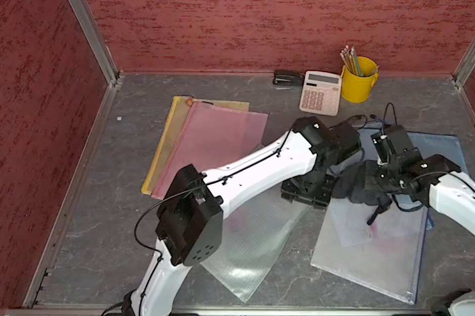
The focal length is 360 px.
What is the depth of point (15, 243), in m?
0.81
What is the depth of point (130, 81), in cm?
120.8
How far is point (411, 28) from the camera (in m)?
1.11
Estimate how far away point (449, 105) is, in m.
1.18
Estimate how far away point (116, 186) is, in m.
0.97
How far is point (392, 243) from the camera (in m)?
0.88
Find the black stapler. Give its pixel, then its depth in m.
(282, 79), 1.204 m
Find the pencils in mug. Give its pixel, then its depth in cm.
(349, 56), 105.6 cm
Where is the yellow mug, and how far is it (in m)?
(356, 87), 1.123 m
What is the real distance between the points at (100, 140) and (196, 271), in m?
0.51
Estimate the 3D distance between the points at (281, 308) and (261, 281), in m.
0.07
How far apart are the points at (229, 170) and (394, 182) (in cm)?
33.1
